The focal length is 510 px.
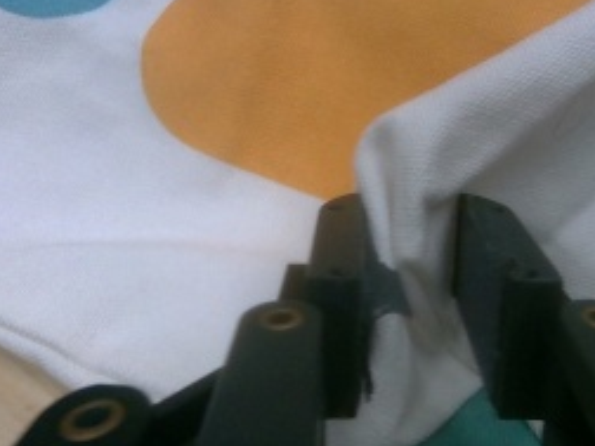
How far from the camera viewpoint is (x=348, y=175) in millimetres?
133

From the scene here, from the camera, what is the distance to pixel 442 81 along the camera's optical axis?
0.143m

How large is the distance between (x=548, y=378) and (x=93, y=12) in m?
0.168

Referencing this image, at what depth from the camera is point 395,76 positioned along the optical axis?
0.479ft

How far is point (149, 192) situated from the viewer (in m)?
0.141

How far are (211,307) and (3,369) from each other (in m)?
0.060

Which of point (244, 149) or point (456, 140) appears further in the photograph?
point (244, 149)

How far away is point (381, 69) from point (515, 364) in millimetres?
101

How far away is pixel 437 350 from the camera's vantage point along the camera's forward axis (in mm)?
99

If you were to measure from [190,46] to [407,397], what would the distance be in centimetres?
12.2

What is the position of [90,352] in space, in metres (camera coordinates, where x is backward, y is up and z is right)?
(-0.115, -0.027, -0.043)

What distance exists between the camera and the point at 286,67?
6.00 inches

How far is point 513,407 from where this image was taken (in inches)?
2.86

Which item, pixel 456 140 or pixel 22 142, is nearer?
pixel 456 140

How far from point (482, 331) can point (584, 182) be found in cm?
6.0

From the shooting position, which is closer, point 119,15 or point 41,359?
point 41,359

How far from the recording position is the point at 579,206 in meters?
0.114

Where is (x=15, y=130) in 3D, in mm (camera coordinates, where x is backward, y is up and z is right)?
(-157, 27, -80)

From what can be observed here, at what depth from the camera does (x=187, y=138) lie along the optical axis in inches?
5.76

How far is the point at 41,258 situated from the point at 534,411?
0.116 metres

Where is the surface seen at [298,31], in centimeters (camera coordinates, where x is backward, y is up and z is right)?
(-15.5, 5.8, 0.1)
